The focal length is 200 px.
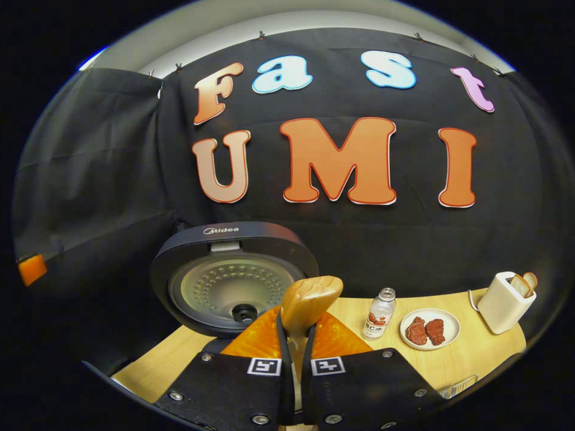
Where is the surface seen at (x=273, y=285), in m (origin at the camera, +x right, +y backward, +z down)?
(-0.020, -0.248, 0.108)

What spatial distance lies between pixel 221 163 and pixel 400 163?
66.1cm

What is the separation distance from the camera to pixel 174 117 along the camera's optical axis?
755 millimetres

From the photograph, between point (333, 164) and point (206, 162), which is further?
point (206, 162)

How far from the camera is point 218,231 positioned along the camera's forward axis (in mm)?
187

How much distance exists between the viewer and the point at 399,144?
506mm

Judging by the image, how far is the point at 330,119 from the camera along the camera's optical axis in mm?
546

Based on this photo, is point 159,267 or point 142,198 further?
point 142,198

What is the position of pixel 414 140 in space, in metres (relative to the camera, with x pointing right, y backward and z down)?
(0.410, -0.484, -0.283)

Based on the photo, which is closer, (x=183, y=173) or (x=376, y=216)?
(x=376, y=216)

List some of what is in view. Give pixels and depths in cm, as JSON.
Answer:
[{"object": "wooden spoon", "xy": [309, 304], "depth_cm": 9.4}]

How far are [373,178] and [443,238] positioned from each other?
0.368 meters

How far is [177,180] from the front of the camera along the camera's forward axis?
2.734ft

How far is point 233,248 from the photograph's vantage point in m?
0.184

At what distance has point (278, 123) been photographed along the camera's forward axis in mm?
599

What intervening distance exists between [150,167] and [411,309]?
131.1cm

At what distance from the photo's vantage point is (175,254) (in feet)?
0.541

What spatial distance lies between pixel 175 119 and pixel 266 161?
2.071ft
